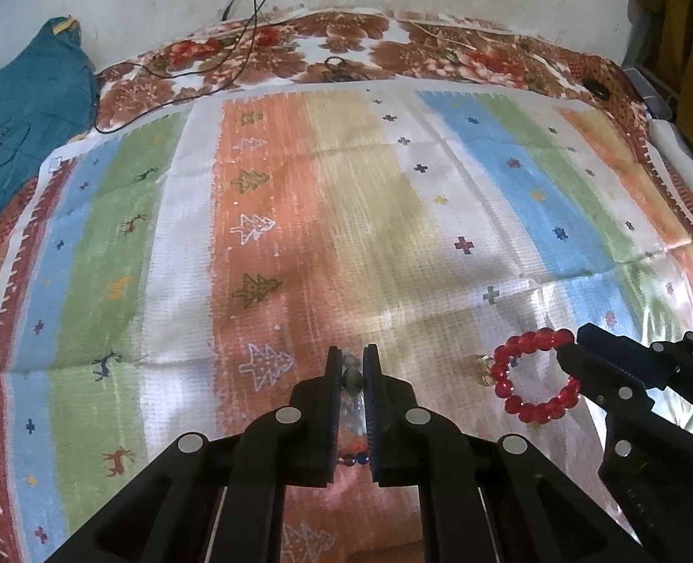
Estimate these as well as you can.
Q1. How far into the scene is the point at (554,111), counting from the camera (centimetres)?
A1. roughly 48.0 cm

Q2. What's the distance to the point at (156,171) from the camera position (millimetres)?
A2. roughly 322 mm

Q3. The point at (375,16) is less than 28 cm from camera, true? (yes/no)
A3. no

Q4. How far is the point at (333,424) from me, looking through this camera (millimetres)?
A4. roughly 76 mm

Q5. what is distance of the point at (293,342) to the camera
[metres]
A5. roughly 0.229 m

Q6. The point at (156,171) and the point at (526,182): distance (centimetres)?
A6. roughly 46.4 cm

